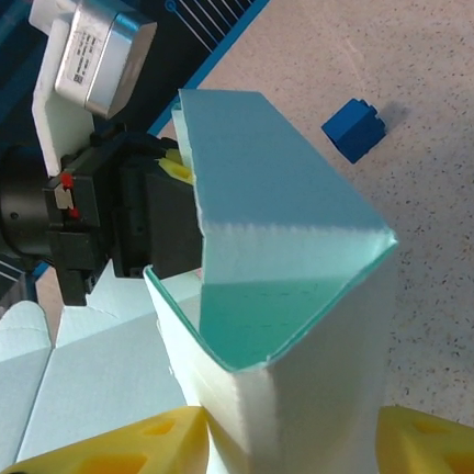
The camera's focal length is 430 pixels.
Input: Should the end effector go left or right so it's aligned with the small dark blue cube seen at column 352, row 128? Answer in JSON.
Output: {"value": "right"}
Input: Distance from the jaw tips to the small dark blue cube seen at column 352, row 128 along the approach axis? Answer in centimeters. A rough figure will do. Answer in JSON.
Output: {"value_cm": 31}
